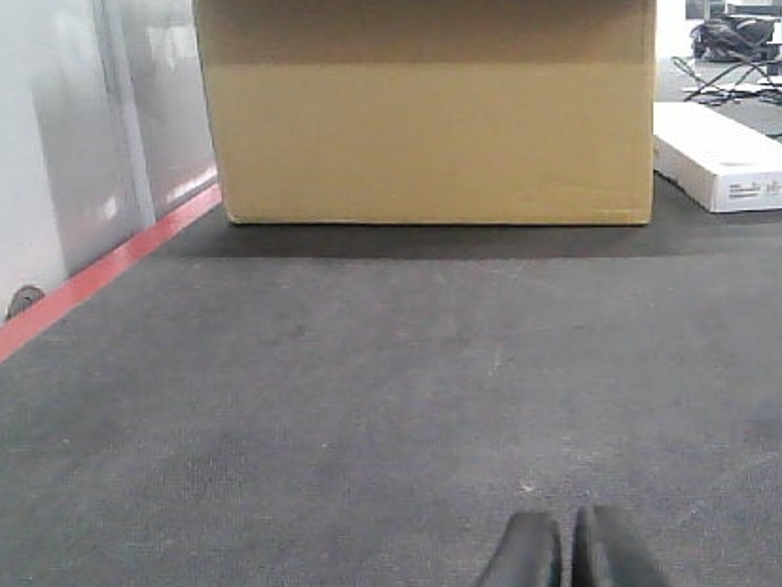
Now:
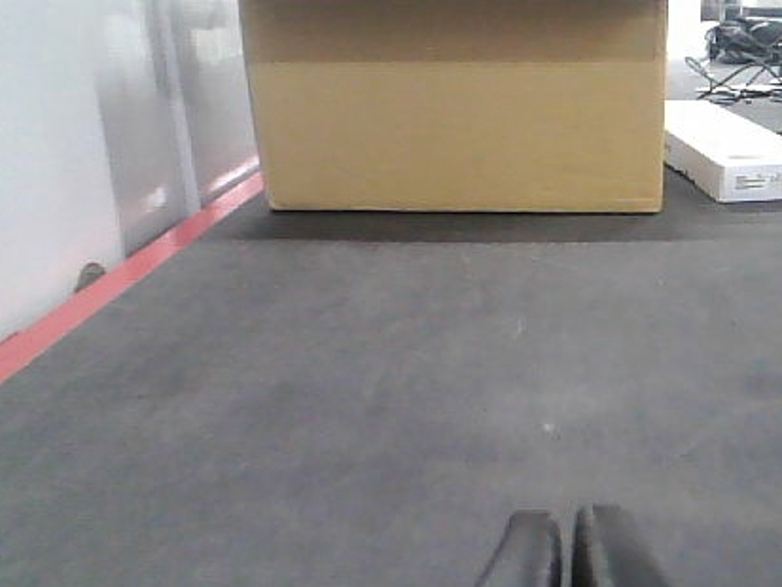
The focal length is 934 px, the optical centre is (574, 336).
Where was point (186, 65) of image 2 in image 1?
[140, 66]
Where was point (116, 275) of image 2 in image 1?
[54, 299]
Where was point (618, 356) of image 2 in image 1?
[607, 397]
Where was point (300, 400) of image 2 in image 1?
[244, 455]
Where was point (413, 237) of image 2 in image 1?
[383, 254]
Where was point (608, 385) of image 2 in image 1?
[597, 433]
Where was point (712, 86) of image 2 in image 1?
[700, 86]
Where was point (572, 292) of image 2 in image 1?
[556, 318]
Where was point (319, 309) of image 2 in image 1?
[274, 340]
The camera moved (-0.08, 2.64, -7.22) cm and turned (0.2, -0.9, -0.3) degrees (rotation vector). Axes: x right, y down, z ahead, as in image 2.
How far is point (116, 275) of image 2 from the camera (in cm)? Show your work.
Same point in image 1: (54, 299)
Lens distortion: small
Without the rotation = (54, 299) rotated by (-0.2, 0.9, 0.3) degrees = (73, 300)
Parallax in x = 73 − 116 = -43 px
Pixels from centre = 73 − 574 = -501 px
Depth = (focal length × move right − pixels from centre × move ahead) / parallax = (934 × (-0.08) − (-501) × (-7.22)) / (-43) = (-74.72 − 3617.22) / (-43) = -3691.94 / (-43) = 85.9 cm
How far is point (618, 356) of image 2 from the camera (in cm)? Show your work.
Same point in image 1: (607, 397)
Lens distortion: small
Without the rotation = (607, 397) rotated by (-0.2, 0.9, 0.3) degrees = (621, 401)
Parallax in y = 401 − 356 = 45 px
Pixels from centre = 401 − 336 = 65 px
Depth = (focal length × move down − pixels from centre × move ahead) / parallax = (934 × 2.64 − 65 × (-7.22)) / 45 = (2465.76 − (-469.3)) / 45 = 2935.06 / 45 = 65.2 cm
